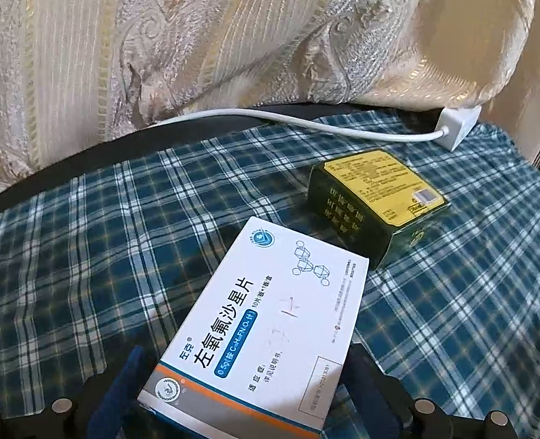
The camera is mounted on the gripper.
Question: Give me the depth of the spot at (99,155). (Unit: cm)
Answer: ~22 centimetres

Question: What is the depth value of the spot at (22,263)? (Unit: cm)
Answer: ~13 centimetres

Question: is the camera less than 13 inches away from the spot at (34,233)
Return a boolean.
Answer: true

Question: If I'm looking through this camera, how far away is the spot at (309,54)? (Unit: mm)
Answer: ~232 millimetres

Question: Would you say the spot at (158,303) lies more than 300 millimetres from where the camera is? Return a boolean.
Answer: false

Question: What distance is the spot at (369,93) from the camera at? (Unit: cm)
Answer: ~29 centimetres

